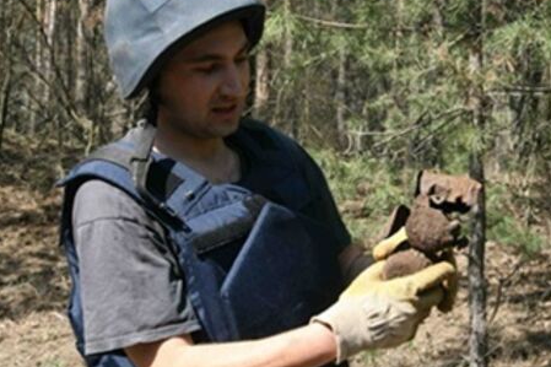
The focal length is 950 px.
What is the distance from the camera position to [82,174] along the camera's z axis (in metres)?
1.81

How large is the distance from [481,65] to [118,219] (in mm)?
3410

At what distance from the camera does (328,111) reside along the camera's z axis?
14646mm

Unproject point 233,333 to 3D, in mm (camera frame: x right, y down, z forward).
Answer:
(-79, 285, 1817)

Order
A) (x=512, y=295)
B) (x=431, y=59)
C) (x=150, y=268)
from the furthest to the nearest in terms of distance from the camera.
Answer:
(x=512, y=295) > (x=431, y=59) > (x=150, y=268)

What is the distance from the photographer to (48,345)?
23.2 ft

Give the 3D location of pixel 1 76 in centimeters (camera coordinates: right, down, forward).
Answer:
(-280, -109, 980)

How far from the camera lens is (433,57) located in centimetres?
477

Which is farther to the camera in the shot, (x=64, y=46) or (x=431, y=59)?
(x=64, y=46)

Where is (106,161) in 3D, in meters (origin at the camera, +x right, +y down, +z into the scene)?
(-0.32, -0.04, 1.83)

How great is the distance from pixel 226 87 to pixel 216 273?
0.38 meters

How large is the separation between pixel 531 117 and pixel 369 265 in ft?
10.9

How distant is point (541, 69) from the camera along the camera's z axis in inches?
202

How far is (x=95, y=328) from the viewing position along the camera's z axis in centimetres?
172

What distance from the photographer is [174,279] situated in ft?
5.74

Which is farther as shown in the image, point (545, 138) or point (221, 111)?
point (545, 138)

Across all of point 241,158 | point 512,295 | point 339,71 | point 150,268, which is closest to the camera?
point 150,268

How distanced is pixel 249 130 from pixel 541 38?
2426mm

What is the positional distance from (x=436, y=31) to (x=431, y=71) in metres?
0.21

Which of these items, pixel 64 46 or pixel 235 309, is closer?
pixel 235 309

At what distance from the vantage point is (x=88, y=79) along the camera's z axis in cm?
751

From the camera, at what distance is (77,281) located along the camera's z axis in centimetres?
189

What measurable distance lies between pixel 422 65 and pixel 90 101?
182 inches
